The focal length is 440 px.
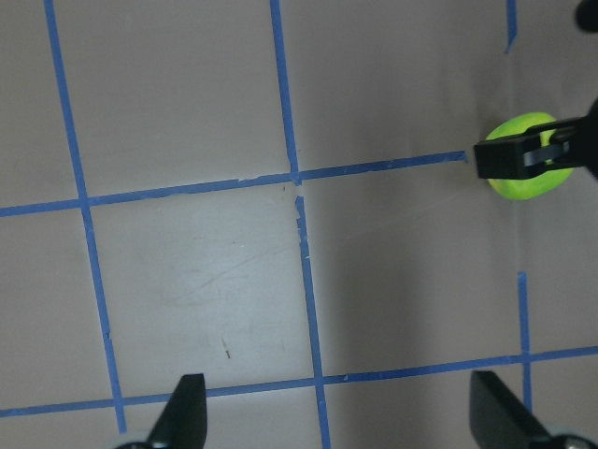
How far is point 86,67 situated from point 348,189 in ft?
0.947

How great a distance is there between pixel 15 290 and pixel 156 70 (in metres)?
0.296

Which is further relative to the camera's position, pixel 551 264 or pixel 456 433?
pixel 456 433

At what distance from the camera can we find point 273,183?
1.498 ft

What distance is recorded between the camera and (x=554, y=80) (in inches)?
16.95

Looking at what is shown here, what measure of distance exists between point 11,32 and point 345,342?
1.543 ft

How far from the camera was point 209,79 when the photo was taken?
0.433 metres

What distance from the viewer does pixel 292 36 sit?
42.0 centimetres

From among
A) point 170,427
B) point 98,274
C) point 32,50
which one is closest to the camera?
point 170,427

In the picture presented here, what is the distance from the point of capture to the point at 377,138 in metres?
0.441

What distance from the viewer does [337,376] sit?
50.7cm

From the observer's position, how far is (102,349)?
50.4 centimetres

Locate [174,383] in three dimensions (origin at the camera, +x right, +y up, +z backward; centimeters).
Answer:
(-15.6, -18.6, -51.3)

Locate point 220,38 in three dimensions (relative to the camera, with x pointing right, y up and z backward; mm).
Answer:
(-84, 181, -423)

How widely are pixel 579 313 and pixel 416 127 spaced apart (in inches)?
11.03

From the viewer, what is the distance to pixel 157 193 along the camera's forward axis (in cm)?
46.4

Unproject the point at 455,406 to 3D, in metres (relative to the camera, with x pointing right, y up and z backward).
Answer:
(0.172, -0.209, -0.505)

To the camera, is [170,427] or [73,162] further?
[73,162]

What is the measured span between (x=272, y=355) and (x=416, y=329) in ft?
0.541

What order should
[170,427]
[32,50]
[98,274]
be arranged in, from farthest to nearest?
[98,274] → [32,50] → [170,427]

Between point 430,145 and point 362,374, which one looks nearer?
point 430,145

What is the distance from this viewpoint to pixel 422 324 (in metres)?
0.486

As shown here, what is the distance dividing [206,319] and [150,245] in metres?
0.102
